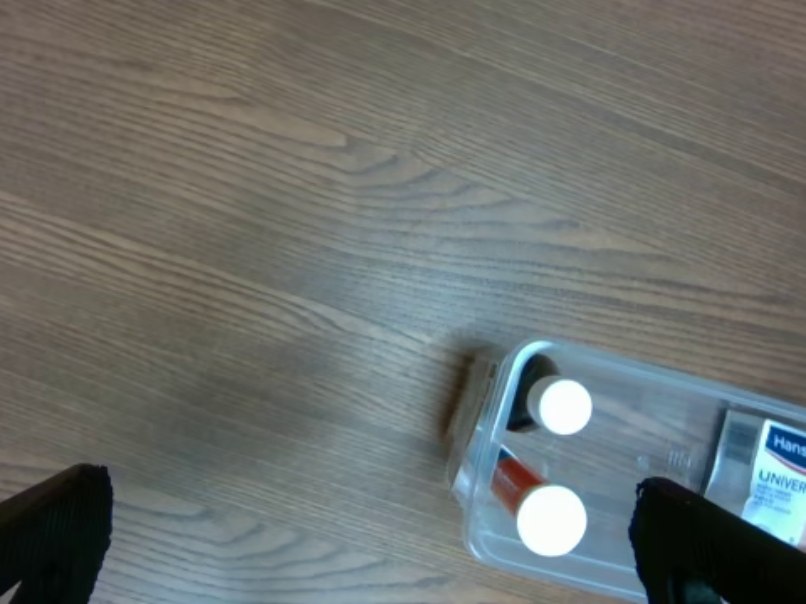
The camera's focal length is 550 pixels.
Robot gripper fingers open to 53 millimetres: is the white cap at (560, 400) too wide to fit between them? Answer yes or no.
Answer: no
how far and which way, in camera directions (left/right, up/down, forward/back), is the container at (648, 435) from the white cap at (560, 400)? Report lengths in millimetres. Use signs: + is right and down and forward.
Answer: +113, +50, +127
